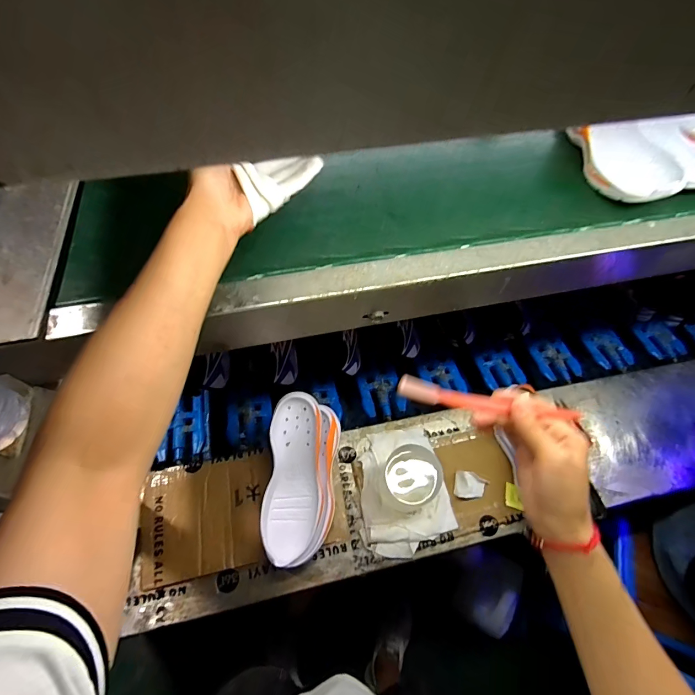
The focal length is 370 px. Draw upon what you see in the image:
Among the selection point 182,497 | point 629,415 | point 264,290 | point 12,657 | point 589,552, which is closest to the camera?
point 12,657

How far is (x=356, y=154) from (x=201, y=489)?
1.975 feet

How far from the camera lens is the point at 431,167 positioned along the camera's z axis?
20.98 inches

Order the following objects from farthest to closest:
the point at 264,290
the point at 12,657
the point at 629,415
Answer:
1. the point at 629,415
2. the point at 264,290
3. the point at 12,657

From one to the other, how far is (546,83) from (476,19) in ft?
0.514

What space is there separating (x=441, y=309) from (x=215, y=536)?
0.509 meters

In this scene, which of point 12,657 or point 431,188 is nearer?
point 12,657

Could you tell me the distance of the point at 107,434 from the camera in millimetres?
232

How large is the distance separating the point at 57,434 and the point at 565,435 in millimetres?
381

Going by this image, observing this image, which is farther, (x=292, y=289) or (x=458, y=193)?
(x=458, y=193)

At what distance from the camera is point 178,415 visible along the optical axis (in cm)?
74.0

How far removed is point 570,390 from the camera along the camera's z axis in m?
0.773

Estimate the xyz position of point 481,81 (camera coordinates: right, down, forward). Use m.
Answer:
(0.239, -0.477, 0.655)

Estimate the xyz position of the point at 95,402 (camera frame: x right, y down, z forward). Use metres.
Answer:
(-0.159, 0.035, 0.231)

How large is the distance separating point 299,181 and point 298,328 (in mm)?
163

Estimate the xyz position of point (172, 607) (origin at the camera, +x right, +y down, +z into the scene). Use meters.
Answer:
(-0.265, 0.395, 0.556)

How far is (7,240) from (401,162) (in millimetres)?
498

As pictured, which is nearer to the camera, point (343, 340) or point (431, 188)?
point (431, 188)

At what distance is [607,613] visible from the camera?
281mm

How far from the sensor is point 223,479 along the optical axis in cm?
64.5

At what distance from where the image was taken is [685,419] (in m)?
0.759

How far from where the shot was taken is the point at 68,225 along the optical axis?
0.432 metres

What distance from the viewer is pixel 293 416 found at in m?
0.609
